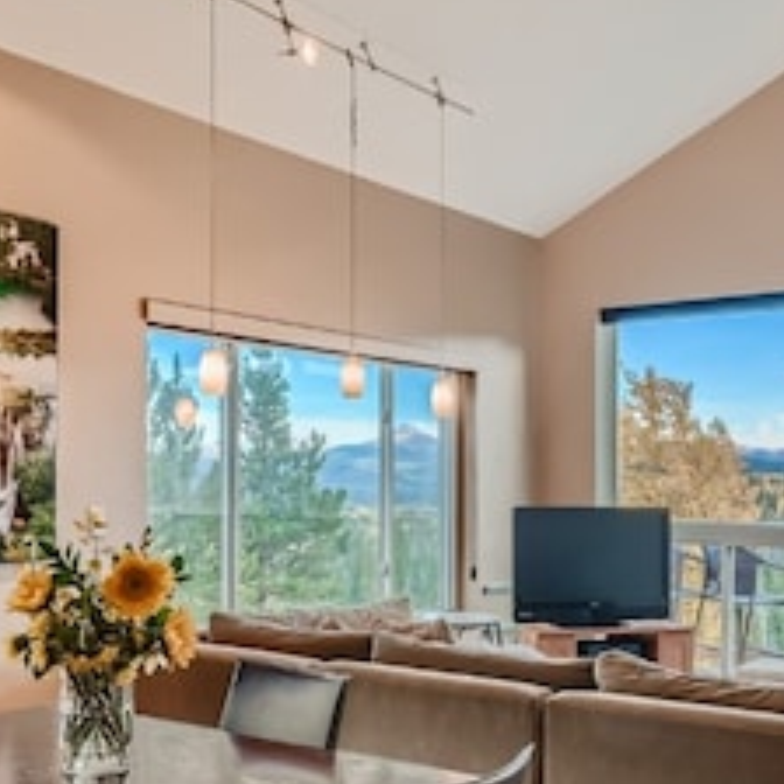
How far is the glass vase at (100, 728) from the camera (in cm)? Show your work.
Edges: (92, 677), (92, 780)
Actual size ≈ 22.6 cm
Size in the image = 780 - 677 = 103 px
Focal length ≈ 1070 px
Depth = focal length × actual size / size in the image = 1070 × 22.6 / 103 = 234.8 cm
